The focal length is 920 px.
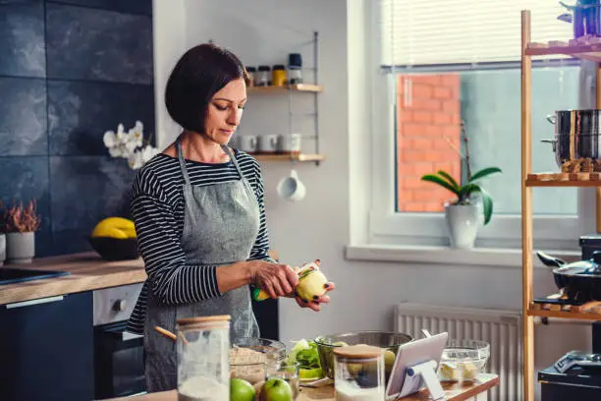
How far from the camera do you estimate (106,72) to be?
4.16 metres

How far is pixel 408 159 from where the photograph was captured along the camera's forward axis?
4.25m

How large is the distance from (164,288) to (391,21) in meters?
2.21

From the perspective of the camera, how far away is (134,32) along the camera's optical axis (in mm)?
4277

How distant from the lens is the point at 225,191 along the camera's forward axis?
8.57 ft

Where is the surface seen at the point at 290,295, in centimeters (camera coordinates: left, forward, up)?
(3, 235, -24)

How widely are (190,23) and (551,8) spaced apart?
1.75m

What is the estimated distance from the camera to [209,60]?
96.8 inches

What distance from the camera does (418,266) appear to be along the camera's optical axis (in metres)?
4.04

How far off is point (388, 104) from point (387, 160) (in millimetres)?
259

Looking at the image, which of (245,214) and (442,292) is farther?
(442,292)

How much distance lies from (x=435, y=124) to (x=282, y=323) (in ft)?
3.89

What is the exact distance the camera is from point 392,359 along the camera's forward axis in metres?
2.00

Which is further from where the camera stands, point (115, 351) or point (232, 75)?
point (115, 351)

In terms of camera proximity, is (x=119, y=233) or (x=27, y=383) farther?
(x=119, y=233)

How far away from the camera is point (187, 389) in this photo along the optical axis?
1.77 metres

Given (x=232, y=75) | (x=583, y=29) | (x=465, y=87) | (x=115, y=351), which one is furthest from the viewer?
(x=465, y=87)

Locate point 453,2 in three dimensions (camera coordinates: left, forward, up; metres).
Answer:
(-0.67, 4.02, 0.86)

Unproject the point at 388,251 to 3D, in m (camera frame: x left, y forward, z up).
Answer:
(-0.39, 4.06, -0.22)

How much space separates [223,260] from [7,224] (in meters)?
1.44

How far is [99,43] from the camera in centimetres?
413

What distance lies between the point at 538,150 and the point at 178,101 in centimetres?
198

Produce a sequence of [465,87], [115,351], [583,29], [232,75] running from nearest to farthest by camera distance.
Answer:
[232,75] < [583,29] < [115,351] < [465,87]
